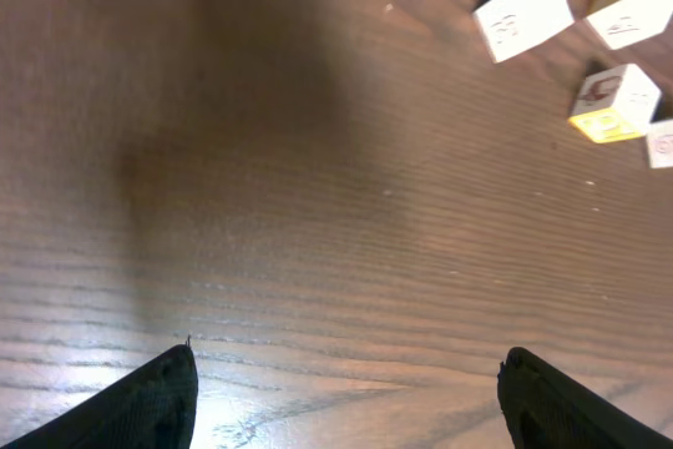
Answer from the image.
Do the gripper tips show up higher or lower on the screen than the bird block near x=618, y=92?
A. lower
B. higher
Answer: A
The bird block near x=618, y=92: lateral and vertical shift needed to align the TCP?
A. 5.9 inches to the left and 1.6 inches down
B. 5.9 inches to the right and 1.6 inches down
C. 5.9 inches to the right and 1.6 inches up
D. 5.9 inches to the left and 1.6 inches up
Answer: C
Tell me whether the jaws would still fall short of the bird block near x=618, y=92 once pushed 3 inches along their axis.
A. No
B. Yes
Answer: B
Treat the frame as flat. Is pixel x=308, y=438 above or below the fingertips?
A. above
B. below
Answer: B
